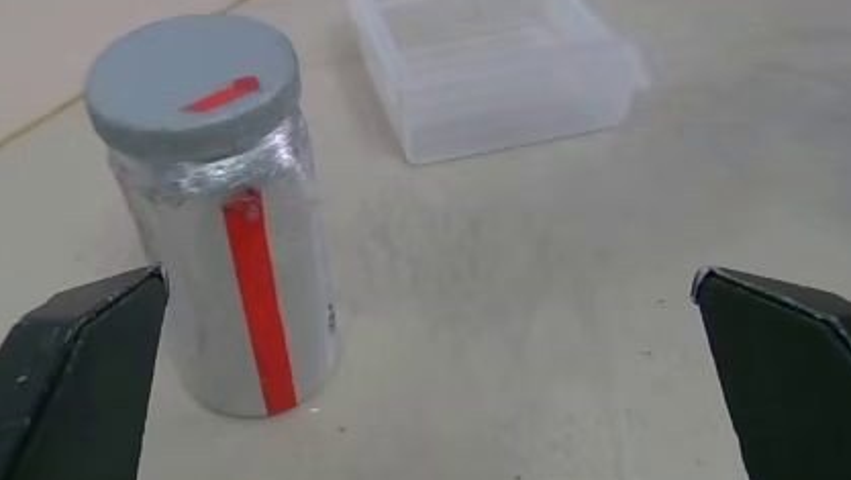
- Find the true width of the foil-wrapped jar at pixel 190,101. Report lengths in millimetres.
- A gripper closing on the foil-wrapped jar at pixel 190,101 needs an opening of about 44 mm.
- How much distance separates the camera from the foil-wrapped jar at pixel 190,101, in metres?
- The z-distance from the camera to the foil-wrapped jar at pixel 190,101 is 0.175 m.
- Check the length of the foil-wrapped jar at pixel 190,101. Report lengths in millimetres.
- From one end to the other, the foil-wrapped jar at pixel 190,101 is roughly 113 mm.
